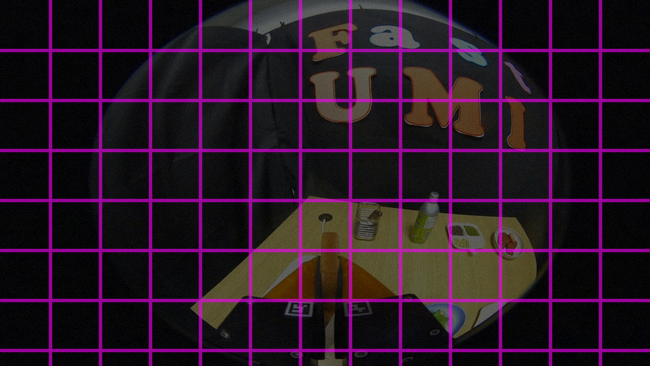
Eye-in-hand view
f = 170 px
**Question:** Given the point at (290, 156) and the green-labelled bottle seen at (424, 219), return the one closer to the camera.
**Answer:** the green-labelled bottle seen at (424, 219)

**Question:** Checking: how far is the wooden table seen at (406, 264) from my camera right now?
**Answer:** 15.4 in

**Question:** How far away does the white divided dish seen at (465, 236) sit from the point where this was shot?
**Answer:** 16.9 in

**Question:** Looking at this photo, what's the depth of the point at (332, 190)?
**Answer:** 36.8 in

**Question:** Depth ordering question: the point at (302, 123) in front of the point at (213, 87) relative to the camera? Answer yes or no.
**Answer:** no

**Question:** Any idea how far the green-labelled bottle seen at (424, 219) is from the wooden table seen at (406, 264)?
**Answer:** 6.1 in

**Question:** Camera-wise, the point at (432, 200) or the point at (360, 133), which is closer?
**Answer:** the point at (432, 200)

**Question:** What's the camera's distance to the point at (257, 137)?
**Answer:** 29.4 in

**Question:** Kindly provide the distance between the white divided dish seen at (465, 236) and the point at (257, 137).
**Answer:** 40.8 in

